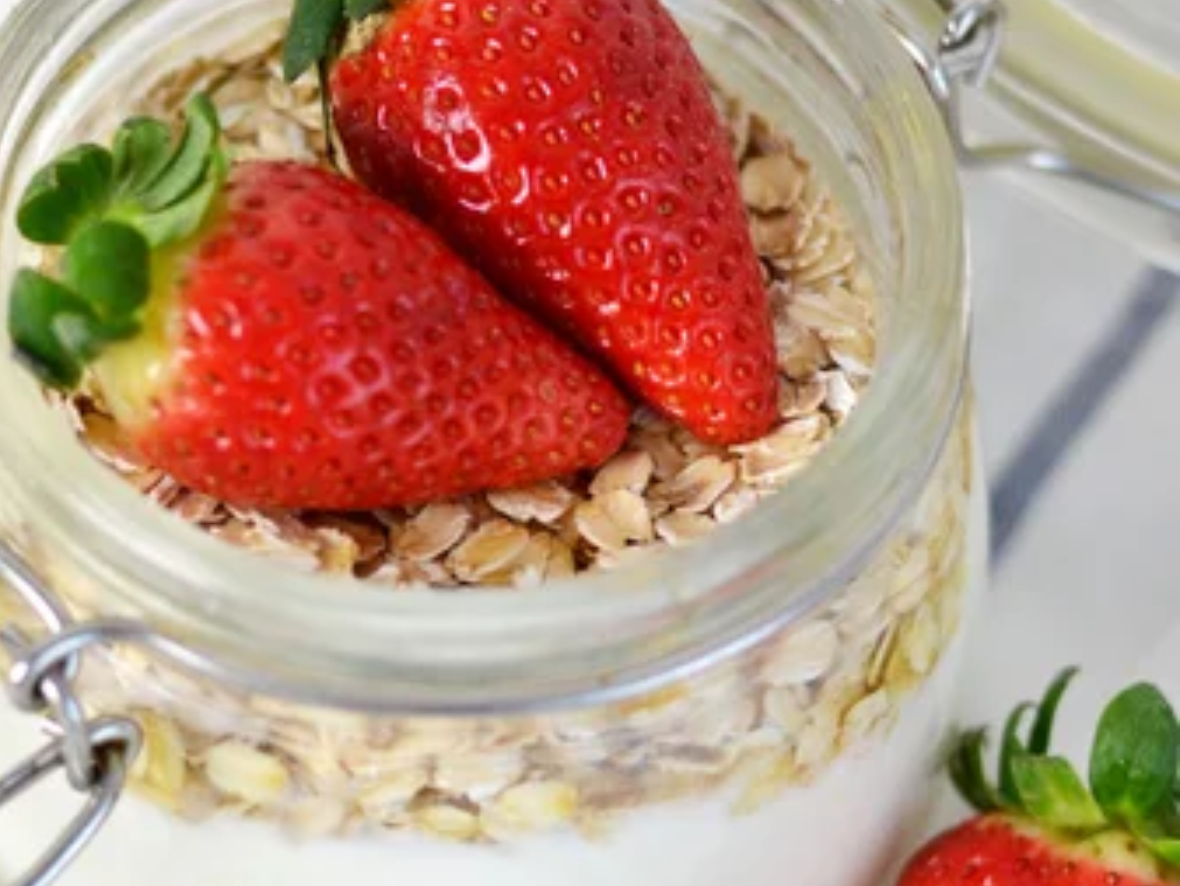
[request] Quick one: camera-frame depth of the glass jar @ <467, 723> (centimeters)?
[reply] 36.2
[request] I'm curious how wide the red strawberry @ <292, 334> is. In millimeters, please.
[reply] 31
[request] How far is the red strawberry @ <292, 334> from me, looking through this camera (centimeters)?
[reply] 36.3
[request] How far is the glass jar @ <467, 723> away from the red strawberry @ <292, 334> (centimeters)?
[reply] 3.8
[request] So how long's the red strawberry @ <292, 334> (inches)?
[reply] 2.3
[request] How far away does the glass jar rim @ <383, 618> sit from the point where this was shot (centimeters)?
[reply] 35.4
